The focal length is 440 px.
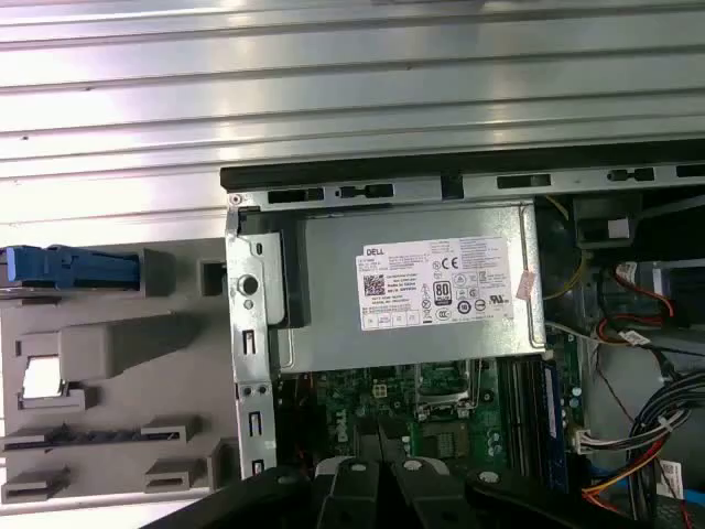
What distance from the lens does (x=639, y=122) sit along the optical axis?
0.391 metres

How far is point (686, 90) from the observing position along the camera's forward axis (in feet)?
1.290

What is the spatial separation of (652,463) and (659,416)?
34 millimetres

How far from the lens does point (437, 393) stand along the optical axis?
14.00 inches

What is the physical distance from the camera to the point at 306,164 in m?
0.211

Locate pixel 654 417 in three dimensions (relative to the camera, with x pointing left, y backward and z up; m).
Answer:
(-0.222, -0.314, -0.107)

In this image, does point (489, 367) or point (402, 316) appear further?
point (489, 367)

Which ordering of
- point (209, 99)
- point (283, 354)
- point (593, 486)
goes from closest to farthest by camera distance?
point (283, 354)
point (593, 486)
point (209, 99)

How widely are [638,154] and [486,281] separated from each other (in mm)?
97

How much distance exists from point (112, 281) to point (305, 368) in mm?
168

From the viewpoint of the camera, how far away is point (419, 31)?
390 millimetres

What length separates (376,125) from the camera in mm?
386

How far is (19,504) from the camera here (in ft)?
1.106

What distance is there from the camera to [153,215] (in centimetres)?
37.8

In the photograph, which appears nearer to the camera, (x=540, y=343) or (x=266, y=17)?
(x=540, y=343)

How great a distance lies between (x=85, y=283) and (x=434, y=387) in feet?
0.866

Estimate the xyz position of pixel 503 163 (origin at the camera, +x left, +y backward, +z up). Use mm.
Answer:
(-75, -212, 51)

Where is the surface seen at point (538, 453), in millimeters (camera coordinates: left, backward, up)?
(-152, -350, -148)

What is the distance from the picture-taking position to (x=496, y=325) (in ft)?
0.722

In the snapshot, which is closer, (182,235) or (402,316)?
(402,316)

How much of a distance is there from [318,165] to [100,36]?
12.27 inches

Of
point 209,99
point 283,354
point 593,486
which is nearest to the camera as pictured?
point 283,354

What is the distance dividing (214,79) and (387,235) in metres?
0.262
